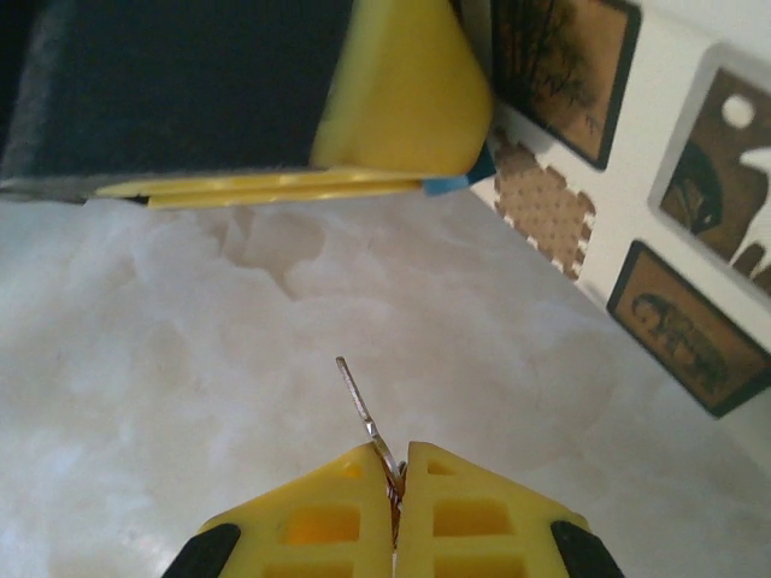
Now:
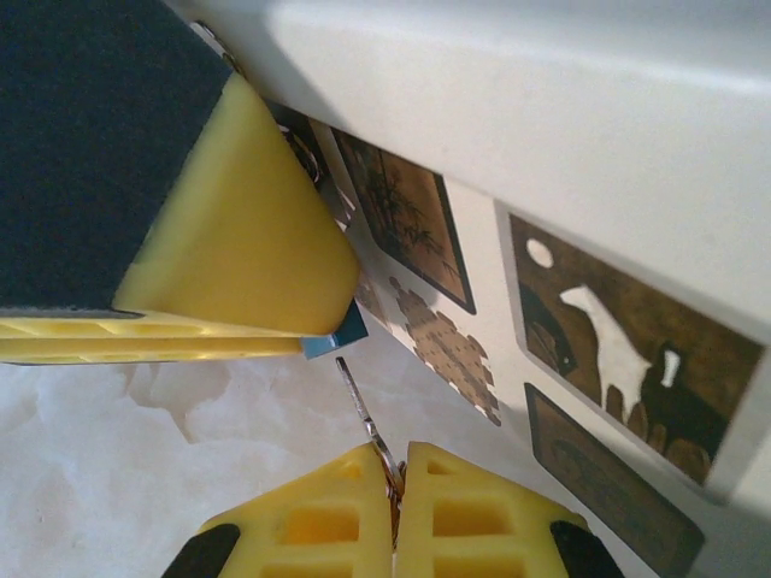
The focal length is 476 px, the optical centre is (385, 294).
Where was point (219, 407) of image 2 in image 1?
[318, 266]
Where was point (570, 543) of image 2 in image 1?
on the gripper
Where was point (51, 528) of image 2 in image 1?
[172, 374]
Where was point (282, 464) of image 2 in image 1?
[388, 318]
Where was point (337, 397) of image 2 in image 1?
[439, 256]
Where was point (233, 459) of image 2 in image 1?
[338, 314]
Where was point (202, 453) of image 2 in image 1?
[307, 309]
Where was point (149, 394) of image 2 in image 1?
[245, 255]
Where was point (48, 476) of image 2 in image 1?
[160, 330]
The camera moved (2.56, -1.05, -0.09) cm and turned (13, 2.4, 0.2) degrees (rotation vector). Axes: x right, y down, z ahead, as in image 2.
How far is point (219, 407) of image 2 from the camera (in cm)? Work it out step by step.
In image 1: (318, 266)
Lens distortion: small
With the camera's turn undone = (318, 266) rotated by (-13, -2.4, -0.2) degrees = (297, 375)
Disparity in x = 297 - 219 = 78 px
Pixels from centre = 297 - 385 = -88 px
Depth = (focal length * move right - pixels from centre * move ahead) / disparity = (476 * 2.56 - (-88) * (-0.09)) / 78 = (1218.56 - 7.92) / 78 = 1210.64 / 78 = 15.5 cm
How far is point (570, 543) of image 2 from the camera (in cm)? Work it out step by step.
In image 1: it moves with the camera, so can't triangulate
Depth by eye ≈ 5.9 cm
